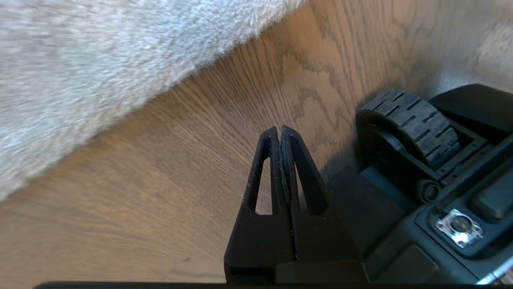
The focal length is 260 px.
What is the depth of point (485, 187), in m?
0.267
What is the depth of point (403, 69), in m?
0.407
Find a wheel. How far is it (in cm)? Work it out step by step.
Location: (396, 111)
Edges: (401, 142), (425, 100)
Span in pixels = sqrt((425 - 401)^2 + (142 - 100)^2) = 48 px
Actual span ≈ 6.1 cm
Depth = focal length * actual span / span in pixels = 260 * 6.1 / 48 = 33.0 cm
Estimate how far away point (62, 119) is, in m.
0.194
